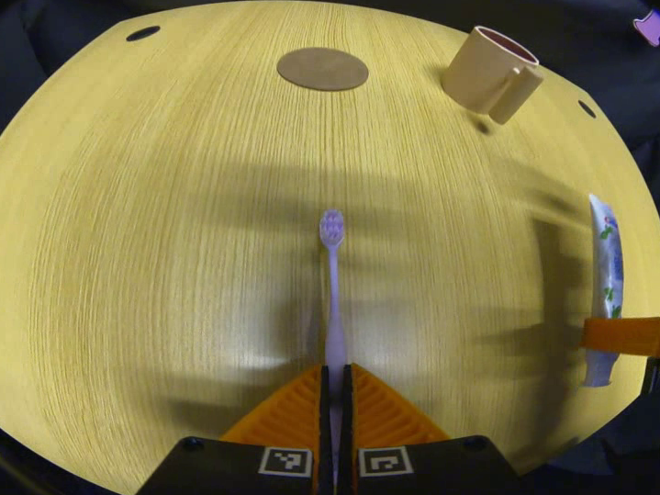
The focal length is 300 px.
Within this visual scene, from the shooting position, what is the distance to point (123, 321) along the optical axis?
14.5 cm

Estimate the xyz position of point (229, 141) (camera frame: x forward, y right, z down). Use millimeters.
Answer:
(201, -77, -92)

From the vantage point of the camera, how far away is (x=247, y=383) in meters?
0.147

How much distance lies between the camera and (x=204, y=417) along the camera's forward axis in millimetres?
134

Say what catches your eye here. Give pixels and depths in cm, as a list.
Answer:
- coaster (321, 69): 24.7 cm
- toothbrush (331, 283): 15.7 cm
- desktop (123, 237): 16.2 cm
- cup (489, 69): 21.0 cm

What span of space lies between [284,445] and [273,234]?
5.37 inches

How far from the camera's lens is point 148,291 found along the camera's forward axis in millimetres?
155

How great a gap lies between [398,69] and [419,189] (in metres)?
0.197

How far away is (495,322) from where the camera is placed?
0.181m

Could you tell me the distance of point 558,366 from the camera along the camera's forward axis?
0.175 m

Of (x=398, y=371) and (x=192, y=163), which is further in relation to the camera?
(x=192, y=163)

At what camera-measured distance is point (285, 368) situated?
15.4cm

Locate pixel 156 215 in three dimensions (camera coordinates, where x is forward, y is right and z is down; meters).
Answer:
(0.172, -0.118, -0.025)

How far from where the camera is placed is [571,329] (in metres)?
0.190

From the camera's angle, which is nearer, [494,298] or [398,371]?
[398,371]

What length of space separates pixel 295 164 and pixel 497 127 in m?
0.243

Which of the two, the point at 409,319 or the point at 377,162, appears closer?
the point at 409,319

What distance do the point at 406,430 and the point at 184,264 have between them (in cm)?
15.7
